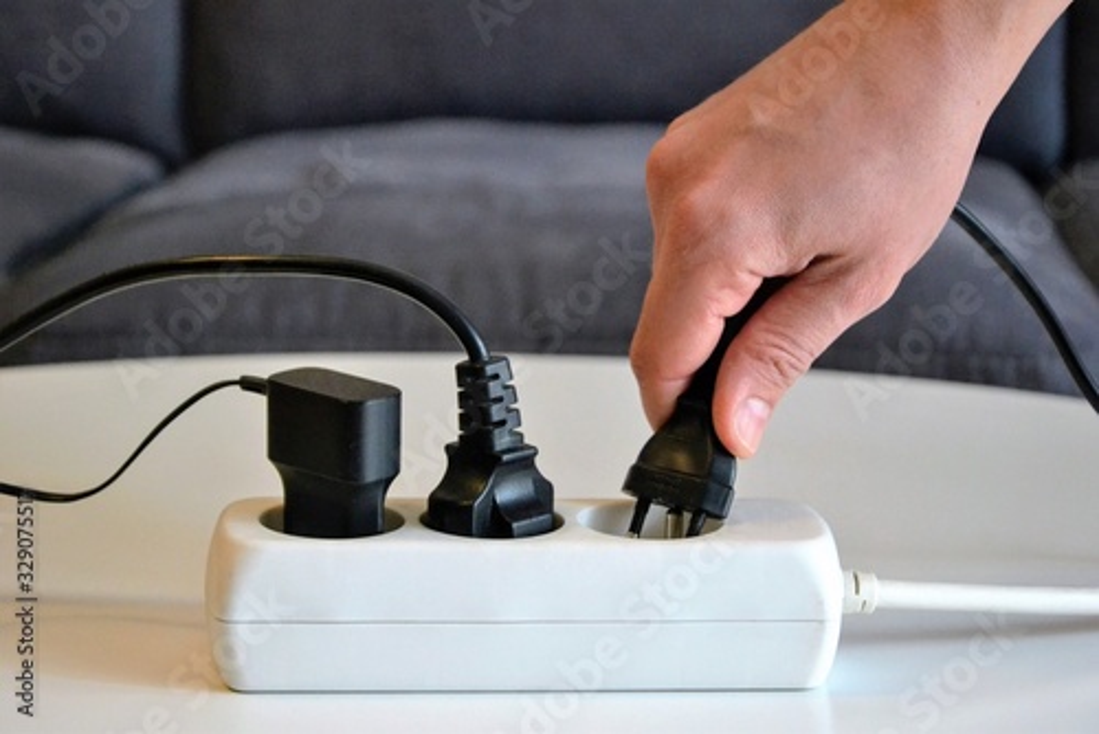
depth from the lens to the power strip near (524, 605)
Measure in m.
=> Maybe 0.688 meters.
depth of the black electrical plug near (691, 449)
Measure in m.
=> Maybe 0.736 meters.
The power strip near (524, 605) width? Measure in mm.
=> That'd be about 51 millimeters.
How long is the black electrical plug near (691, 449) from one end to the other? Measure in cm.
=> I make the black electrical plug near (691, 449) about 7.9 centimeters.
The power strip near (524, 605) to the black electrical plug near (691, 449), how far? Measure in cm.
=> I get 7.9 centimeters.
